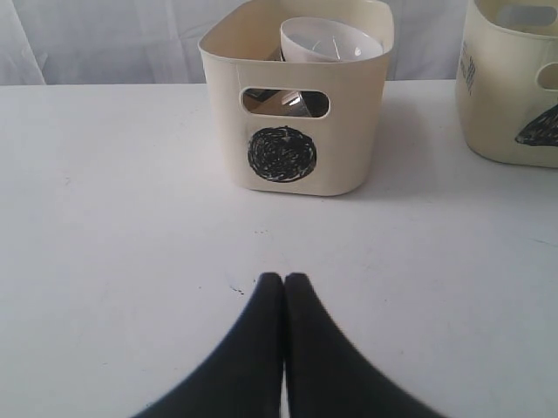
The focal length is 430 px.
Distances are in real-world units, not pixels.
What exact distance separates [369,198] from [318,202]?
0.052 meters

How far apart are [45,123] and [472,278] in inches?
22.25

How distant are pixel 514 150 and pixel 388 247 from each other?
0.667 feet

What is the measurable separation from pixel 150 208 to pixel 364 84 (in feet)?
0.779

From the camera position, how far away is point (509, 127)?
451 mm

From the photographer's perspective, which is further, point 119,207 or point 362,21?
point 362,21

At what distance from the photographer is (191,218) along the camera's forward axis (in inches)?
16.38

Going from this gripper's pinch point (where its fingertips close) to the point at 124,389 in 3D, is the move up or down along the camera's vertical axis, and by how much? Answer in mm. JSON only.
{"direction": "down", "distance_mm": 93}

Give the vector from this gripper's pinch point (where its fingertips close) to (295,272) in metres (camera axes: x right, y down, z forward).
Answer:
(0.013, 0.036, 0.232)

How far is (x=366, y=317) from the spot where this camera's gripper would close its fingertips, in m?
0.212

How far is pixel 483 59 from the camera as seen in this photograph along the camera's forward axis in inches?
17.85

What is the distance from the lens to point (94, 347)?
29.6 cm

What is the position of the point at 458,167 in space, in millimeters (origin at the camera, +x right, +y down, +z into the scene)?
(202, -25, 484)

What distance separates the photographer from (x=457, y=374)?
0.274m

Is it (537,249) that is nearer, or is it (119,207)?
(537,249)

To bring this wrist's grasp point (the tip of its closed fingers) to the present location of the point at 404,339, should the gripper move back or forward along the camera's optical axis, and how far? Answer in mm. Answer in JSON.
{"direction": "forward", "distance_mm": 177}

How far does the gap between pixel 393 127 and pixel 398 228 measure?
214mm

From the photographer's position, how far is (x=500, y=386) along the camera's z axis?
0.878 feet

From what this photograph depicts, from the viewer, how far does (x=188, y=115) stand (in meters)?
0.614

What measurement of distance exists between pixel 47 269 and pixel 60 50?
521mm

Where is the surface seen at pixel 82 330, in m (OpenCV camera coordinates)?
(-0.139, 0.100, 0.309)

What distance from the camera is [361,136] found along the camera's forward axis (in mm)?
399

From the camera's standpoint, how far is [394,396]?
6.5 centimetres

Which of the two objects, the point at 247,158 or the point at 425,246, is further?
the point at 247,158

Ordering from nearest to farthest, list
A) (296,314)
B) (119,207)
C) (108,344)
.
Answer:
1. (296,314)
2. (108,344)
3. (119,207)

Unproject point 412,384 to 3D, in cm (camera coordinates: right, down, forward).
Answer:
(8.4, 12.1, 26.9)

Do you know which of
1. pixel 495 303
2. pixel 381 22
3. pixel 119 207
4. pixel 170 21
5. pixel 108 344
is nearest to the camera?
pixel 108 344
